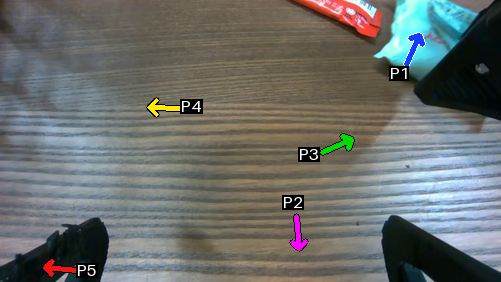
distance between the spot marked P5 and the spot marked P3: 7.1 in
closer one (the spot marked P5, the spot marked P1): the spot marked P5
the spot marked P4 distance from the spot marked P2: 5.5 in
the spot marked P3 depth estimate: 7.4 in
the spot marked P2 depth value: 6.5 in
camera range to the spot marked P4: 7.0 in
